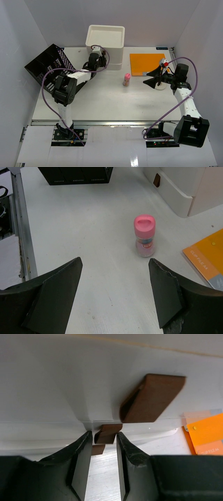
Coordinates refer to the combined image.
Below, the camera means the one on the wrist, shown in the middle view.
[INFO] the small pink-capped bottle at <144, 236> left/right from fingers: Right by 5.1 centimeters
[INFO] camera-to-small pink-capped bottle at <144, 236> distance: 29.0 centimeters
